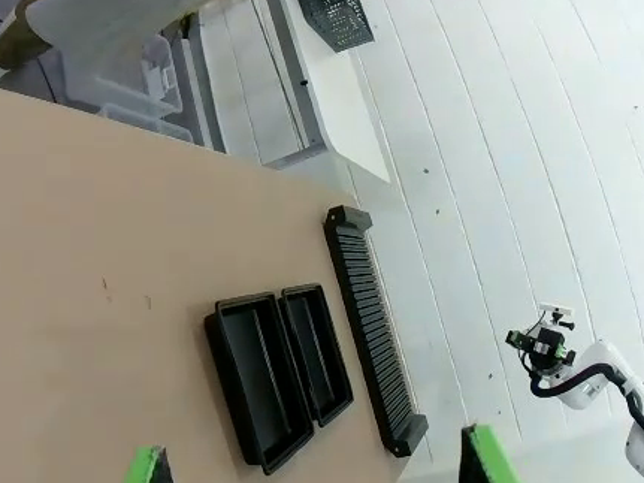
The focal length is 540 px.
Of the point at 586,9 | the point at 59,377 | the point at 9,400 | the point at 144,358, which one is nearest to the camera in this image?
the point at 9,400

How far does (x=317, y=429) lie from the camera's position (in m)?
0.717

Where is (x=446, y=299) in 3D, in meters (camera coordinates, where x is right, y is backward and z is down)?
(0.481, -2.052, 0.223)

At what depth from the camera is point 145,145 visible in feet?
1.833

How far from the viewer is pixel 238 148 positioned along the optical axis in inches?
99.13

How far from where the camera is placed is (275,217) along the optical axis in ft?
2.673

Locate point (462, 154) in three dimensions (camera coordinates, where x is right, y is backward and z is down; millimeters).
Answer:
(544, -2045, -342)

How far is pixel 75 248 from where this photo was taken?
0.419m

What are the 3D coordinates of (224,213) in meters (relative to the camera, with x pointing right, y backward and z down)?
(-0.122, -0.674, -0.036)

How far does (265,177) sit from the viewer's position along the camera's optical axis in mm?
823

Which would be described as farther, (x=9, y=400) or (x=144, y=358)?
(x=144, y=358)

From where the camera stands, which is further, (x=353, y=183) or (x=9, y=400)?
(x=353, y=183)

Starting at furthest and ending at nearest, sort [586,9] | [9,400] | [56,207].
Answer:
[586,9]
[56,207]
[9,400]

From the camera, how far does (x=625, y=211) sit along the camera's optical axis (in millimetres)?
1785

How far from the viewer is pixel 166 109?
213.4cm

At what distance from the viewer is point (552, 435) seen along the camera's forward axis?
186.4 cm

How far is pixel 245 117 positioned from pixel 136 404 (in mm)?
2215

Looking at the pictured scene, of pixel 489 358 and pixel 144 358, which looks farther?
pixel 489 358

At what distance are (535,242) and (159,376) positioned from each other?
5.719 ft

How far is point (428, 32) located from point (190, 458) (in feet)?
6.708

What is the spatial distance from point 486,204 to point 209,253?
1.587m

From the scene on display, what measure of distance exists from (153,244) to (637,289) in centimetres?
182.1

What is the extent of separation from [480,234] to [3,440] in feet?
6.240
